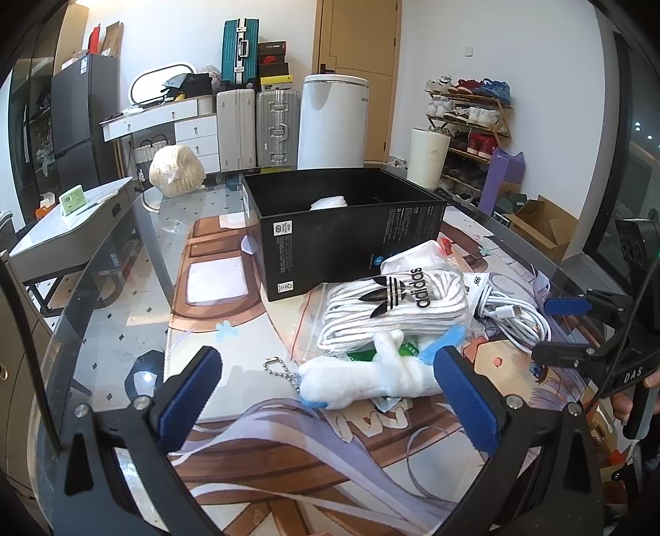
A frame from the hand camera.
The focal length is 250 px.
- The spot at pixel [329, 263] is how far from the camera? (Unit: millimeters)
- 203 mm
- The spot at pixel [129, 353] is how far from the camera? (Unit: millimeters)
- 145 mm
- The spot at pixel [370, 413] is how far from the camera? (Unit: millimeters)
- 131 mm
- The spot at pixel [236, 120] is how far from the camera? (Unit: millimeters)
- 1572 mm
